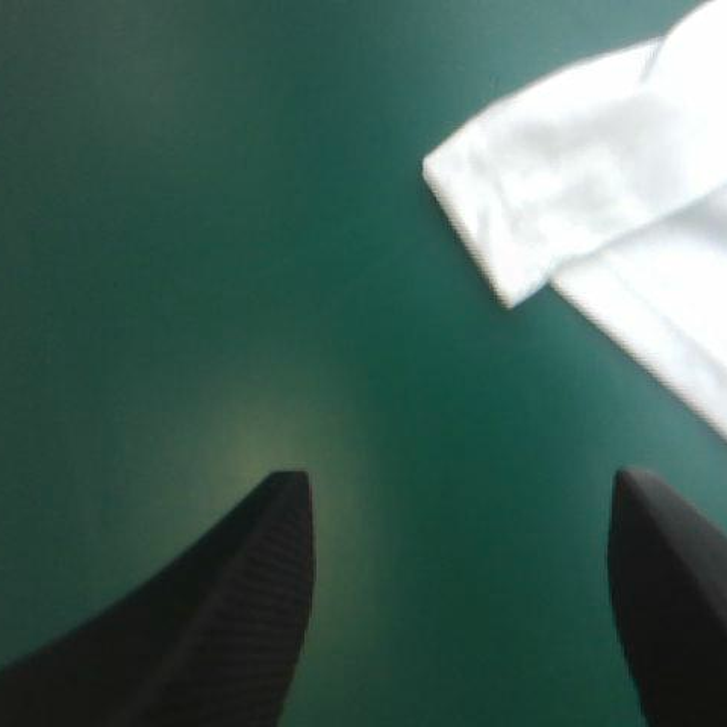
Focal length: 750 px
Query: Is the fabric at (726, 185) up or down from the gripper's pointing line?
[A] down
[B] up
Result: B
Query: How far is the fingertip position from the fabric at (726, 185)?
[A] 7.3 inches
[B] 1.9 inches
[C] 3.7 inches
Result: A
